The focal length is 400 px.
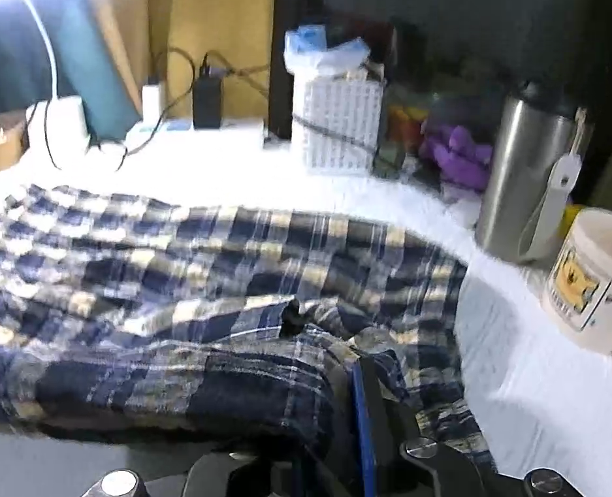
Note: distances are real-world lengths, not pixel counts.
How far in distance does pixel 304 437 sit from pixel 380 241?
255mm

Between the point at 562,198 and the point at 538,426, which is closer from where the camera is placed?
the point at 538,426

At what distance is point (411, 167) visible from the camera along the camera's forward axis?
0.467 metres

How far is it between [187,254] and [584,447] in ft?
1.046

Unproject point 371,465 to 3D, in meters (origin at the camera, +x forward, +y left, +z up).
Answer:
(0.070, -0.012, -0.042)

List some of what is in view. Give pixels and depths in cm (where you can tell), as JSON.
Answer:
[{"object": "pants", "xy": [177, 305]}, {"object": "bear mug", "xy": [607, 279], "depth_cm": 22.7}]

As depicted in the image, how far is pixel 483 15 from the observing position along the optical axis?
1.484ft

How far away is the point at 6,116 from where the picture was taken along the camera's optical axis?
473mm

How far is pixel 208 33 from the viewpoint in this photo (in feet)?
1.508

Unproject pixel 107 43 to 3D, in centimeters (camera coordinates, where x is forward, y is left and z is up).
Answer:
(41.8, 25.4, 26.1)

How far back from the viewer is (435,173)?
0.467 meters

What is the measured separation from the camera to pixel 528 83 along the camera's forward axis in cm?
26.4

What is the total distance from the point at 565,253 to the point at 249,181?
0.327m

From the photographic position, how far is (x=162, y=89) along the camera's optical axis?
506 mm

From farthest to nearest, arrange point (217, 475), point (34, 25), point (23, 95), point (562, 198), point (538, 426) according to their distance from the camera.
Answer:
1. point (23, 95)
2. point (34, 25)
3. point (562, 198)
4. point (538, 426)
5. point (217, 475)

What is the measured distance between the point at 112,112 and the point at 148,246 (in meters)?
0.301

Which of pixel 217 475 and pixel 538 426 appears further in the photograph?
pixel 538 426

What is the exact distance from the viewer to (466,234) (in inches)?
14.89
